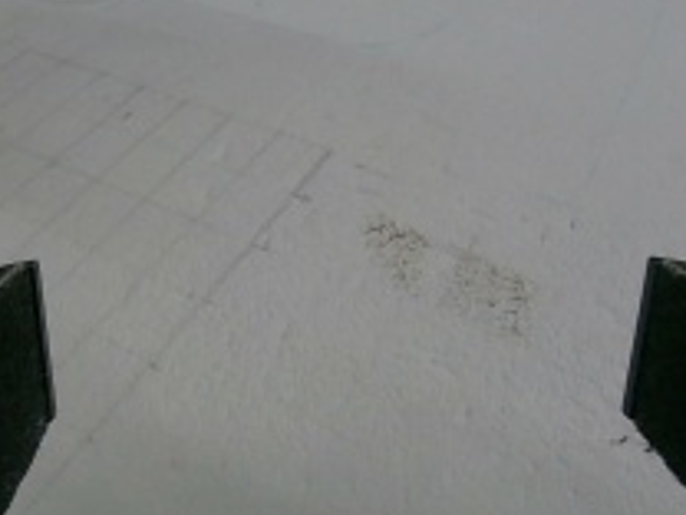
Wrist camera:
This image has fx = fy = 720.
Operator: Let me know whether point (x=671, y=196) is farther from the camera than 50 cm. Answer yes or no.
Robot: No.
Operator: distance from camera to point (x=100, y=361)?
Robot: 17.5 cm.
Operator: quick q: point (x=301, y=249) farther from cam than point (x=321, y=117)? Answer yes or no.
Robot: No.
